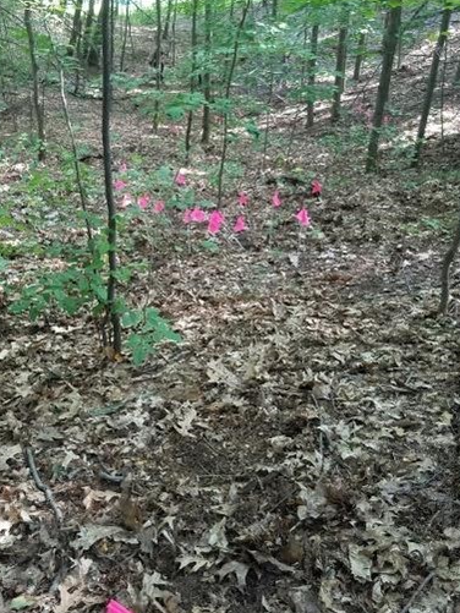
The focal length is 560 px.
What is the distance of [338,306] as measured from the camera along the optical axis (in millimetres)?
5244

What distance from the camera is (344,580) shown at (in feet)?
8.88

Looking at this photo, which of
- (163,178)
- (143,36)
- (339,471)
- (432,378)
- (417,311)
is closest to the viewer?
(339,471)

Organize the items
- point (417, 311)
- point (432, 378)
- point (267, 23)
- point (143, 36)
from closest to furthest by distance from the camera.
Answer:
1. point (432, 378)
2. point (417, 311)
3. point (267, 23)
4. point (143, 36)

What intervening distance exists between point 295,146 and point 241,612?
408 inches

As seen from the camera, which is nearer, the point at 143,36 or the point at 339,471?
the point at 339,471

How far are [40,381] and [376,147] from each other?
7190 mm

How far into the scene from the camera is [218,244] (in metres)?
6.90

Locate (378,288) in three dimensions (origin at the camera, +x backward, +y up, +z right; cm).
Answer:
(-565, 19, 147)

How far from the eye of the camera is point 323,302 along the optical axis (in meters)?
5.35

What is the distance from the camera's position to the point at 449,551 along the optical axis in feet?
9.19

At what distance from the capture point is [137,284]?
228 inches

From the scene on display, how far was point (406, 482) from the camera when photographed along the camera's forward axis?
322cm

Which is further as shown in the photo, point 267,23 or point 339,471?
point 267,23

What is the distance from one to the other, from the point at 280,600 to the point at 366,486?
0.85 metres

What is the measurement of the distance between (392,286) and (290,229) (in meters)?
2.22

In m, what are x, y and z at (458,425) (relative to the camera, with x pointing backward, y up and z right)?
(-3.61, -0.74, 1.43)

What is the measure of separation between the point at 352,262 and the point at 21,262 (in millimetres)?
3667

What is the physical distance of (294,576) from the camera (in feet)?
8.94

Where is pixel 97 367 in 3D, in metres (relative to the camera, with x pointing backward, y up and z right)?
(-4.40, -0.48, -1.06)

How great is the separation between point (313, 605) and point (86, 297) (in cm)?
248

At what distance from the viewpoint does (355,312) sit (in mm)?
5071

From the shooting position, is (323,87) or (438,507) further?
(323,87)
